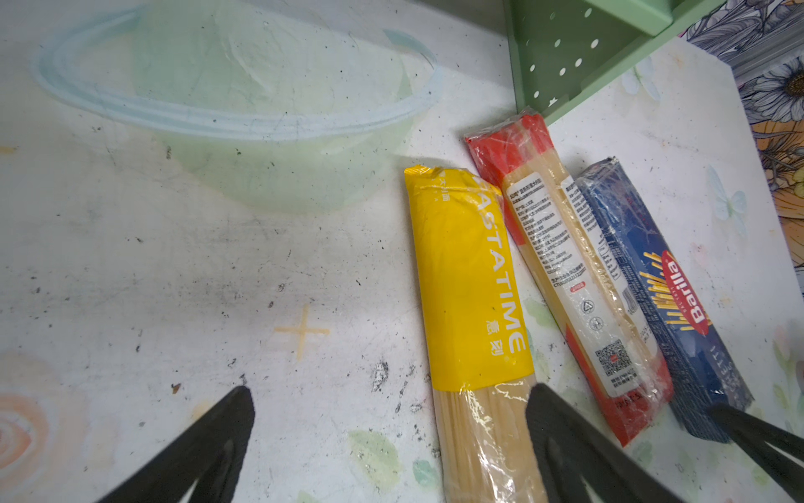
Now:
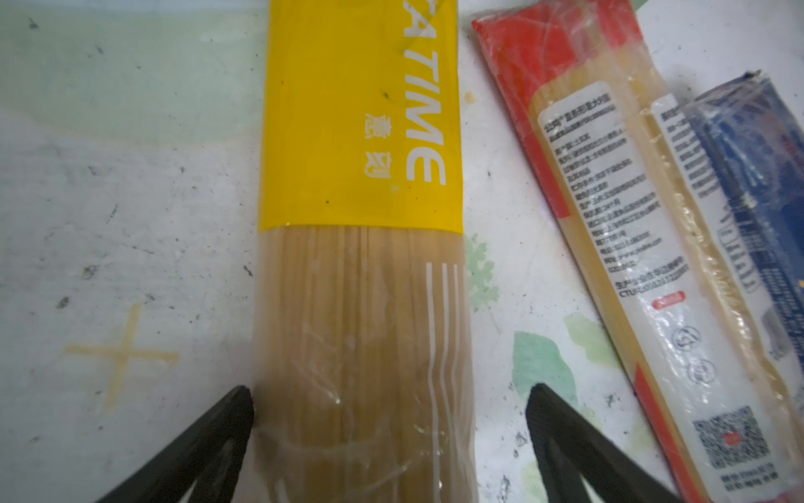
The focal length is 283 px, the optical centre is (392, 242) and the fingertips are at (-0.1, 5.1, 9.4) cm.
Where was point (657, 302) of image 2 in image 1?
[572, 288]
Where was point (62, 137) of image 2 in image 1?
[260, 214]
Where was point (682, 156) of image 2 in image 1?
[577, 210]
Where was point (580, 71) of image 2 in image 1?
[525, 167]
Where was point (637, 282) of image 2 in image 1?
[562, 278]
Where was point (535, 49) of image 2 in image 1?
[501, 155]
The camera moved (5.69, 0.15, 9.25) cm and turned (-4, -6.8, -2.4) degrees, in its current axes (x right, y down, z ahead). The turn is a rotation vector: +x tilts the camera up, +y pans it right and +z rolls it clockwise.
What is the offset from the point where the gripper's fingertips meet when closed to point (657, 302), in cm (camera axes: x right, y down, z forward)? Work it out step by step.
Same point in image 1: (572, 288)
Lens distortion: small
With the camera's turn undone = (572, 288) rotated by (4, 6.8, 2.4) degrees = (619, 280)
Disparity in x = 619 - 657 = -38 px
Pixels from centre = 619 - 392 = 227 px
Depth = (focal length × move right - pixels from centre × move ahead) / disparity = (283 × 5.69 - 227 × 9.25) / (-38) = (1610.27 - 2099.75) / (-38) = -489.48 / (-38) = 12.9 cm
Right of the camera = (x - centre x) × depth / focal length = (657 - 392) × 12.9 / 283 = 12.1 cm
Down from the camera = (y - centre y) × depth / focal length = (302 - 242) × 12.9 / 283 = 2.7 cm
From the fingertips = (right, down, depth) - fingertips = (12.1, 2.7, 12.9) - (-0.1, 5.1, 9.4) = (12.2, -2.4, 3.5) cm
Between the fingers? no
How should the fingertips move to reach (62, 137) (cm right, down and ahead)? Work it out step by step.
Same point in image 1: (260, 214)
Lens distortion: small
With the camera's turn undone = (260, 214) rotated by (4, 6.8, 2.4) degrees = (299, 191)
Disparity in x = 299 - 62 = 237 px
Pixels from centre = 299 - 392 = -93 px
Depth = (focal length × move right - pixels from centre × move ahead) / disparity = (283 × 5.69 - (-93) × 9.25) / 237 = (1610.27 - (-860.25)) / 237 = 2470.52 / 237 = 10.4 cm
Right of the camera ≈ -12.2 cm
Down from the camera ≈ -3.6 cm
From the fingertips = (right, down, depth) - fingertips = (-12.2, -3.6, 10.4) - (-0.1, 5.1, 9.4) = (-12.1, -8.7, 1.0) cm
Between the fingers? no
